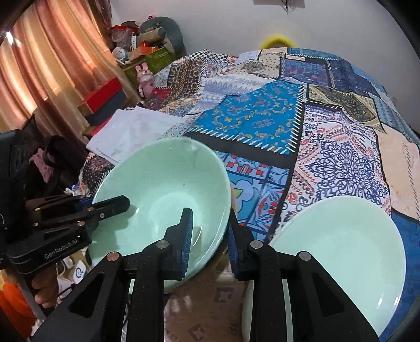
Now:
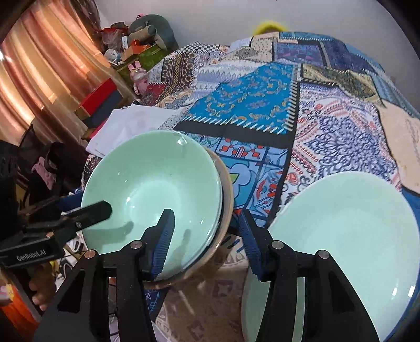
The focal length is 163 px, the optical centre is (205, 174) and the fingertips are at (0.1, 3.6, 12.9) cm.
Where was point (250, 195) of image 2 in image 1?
[252, 210]
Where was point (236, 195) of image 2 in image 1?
[239, 209]
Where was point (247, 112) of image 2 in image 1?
[253, 130]
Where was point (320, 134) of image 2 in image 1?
[320, 158]
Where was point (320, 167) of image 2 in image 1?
[318, 189]
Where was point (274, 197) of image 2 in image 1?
[275, 215]
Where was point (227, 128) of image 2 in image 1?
[233, 144]
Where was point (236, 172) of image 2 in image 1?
[241, 188]
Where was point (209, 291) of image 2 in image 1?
[211, 296]
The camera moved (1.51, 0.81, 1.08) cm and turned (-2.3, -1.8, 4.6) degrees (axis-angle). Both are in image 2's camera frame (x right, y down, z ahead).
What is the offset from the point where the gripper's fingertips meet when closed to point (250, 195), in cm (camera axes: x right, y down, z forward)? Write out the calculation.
Same point in image 1: (252, 210)
Lens distortion: too large to triangulate
Depth: about 16.7 cm
Right of the camera: about 4.8 cm
Down from the camera: about 2.1 cm
Offset = (right, down, depth) - fingertips = (4.8, 2.1, 16.7) - (0.1, 3.6, 12.9) = (4.7, -1.5, 3.8) cm
Is that point where the fingertips would close? no
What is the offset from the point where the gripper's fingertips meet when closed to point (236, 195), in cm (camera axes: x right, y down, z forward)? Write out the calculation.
Same point in image 1: (239, 209)
Lens distortion: small
Without the rotation = (239, 209) rotated by (2.3, 1.8, -4.6) degrees = (247, 199)
Disparity in x = 247 - 236 = 11 px
Pixels from centre = 247 - 205 = 42 px
Depth = (focal length * move right - pixels from centre * move ahead) / disparity = (163 * 1.51 - 42 * 1.08) / 11 = (246.13 - 45.36) / 11 = 200.77 / 11 = 18.3 cm
Right of the camera = (x - centre x) * depth / focal length = (236 - 205) * 18.3 / 163 = 3.5 cm
Down from the camera = (y - centre y) * depth / focal length = (195 - 174) * 18.3 / 163 = 2.4 cm
Offset = (right, down, depth) - fingertips = (3.5, 2.4, 18.3) - (0.1, 3.6, 12.9) = (3.4, -1.2, 5.4) cm
Is that point where the fingertips would close? no
